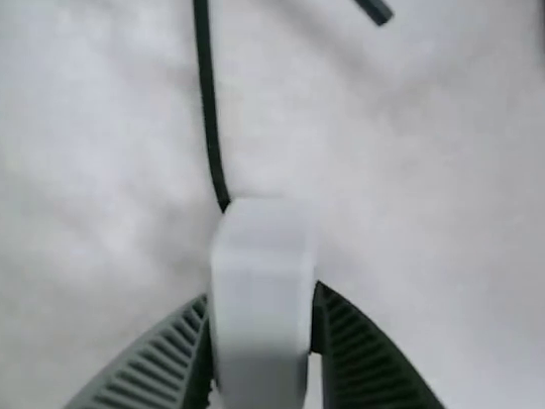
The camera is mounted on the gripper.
How much extra depth does the spot at pixel <126, 340> have over the spot at pixel <373, 143>?
A) 0.011 m
B) 0.023 m
C) 0.005 m
D) 0.051 m
B)
Please report the distance between the lens and the spot at pixel <122, 296>.
A) 0.028 m
B) 0.014 m
C) 0.059 m
D) 0.121 m
D)
In three-dimensional space, how far apart are the spot at pixel <122, 296> and the spot at pixel <407, 101>?
A) 0.086 m
B) 0.050 m
A)
